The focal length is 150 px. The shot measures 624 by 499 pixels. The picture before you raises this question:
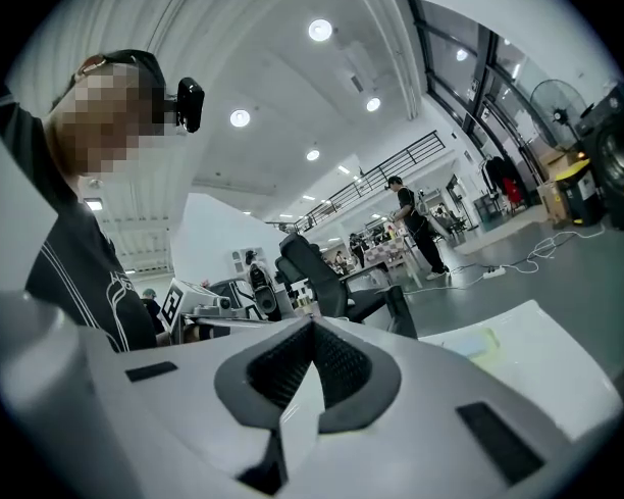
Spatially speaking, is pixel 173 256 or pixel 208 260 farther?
pixel 208 260

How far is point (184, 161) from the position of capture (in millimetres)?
1483

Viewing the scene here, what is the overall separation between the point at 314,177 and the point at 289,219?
11.957 feet

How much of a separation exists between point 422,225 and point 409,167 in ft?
16.462

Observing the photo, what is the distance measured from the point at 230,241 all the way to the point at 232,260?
23.67 inches

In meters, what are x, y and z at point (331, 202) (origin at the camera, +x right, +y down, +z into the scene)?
(1.107, -2.609, 8.265)

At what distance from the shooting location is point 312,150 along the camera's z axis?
267.00 inches

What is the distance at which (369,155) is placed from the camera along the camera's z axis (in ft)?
20.970

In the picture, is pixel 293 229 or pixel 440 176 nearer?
pixel 440 176

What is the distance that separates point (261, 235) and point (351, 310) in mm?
4766

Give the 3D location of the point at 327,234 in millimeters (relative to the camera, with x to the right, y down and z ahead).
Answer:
(899, -869, 8638)

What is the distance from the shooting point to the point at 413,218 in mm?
2021

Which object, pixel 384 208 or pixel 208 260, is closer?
pixel 208 260

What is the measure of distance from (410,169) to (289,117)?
529.9 cm

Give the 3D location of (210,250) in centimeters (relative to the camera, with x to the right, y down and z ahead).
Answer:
(-239.5, 3.8, 325.4)

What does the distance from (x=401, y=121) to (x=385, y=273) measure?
26.170ft

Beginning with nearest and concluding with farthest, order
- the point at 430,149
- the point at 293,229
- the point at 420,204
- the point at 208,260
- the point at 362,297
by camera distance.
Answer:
the point at 362,297
the point at 420,204
the point at 208,260
the point at 430,149
the point at 293,229

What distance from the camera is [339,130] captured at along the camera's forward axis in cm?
585.8

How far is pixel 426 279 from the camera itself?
6.970 feet

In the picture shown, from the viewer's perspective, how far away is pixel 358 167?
284.58 inches

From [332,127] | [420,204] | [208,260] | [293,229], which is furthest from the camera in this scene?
[293,229]

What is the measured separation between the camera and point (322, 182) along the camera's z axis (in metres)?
8.452

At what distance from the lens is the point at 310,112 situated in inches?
187.90
